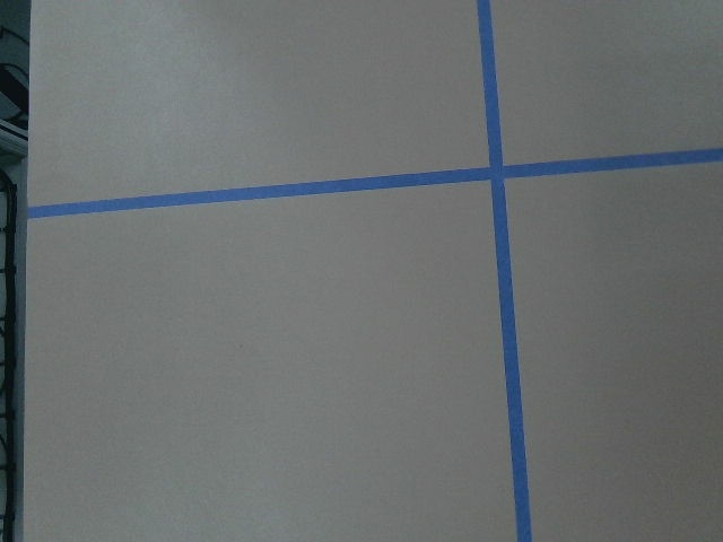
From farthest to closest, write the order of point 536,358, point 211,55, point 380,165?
point 211,55
point 380,165
point 536,358

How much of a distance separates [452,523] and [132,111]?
1.383ft

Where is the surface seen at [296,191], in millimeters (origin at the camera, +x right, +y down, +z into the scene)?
(-52, -66, 423)

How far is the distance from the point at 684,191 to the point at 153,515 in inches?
18.73

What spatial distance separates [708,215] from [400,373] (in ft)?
0.827

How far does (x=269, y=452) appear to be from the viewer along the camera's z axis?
408 mm

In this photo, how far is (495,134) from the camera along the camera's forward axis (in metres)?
0.404

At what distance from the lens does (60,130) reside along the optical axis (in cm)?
45.8

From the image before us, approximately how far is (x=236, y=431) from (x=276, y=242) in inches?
6.03

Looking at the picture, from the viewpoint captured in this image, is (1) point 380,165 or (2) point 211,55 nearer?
(1) point 380,165

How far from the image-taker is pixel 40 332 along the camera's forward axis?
0.444 m

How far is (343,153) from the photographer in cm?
42.0

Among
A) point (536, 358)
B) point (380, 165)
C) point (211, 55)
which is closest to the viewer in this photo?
point (536, 358)

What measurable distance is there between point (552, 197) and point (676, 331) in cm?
13.0

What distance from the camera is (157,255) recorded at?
435 millimetres

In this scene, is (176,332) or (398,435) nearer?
(398,435)

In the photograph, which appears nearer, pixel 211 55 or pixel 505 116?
pixel 505 116

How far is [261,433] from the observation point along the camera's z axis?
41.0 cm

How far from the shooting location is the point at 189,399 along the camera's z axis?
421 mm

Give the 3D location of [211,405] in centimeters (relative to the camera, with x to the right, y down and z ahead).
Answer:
(-11.9, 10.6, 41.8)

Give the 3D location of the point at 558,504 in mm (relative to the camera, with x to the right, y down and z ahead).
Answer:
(142, 166, 376)

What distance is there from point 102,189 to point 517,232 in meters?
0.346

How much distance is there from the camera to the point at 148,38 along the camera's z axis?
0.454 meters
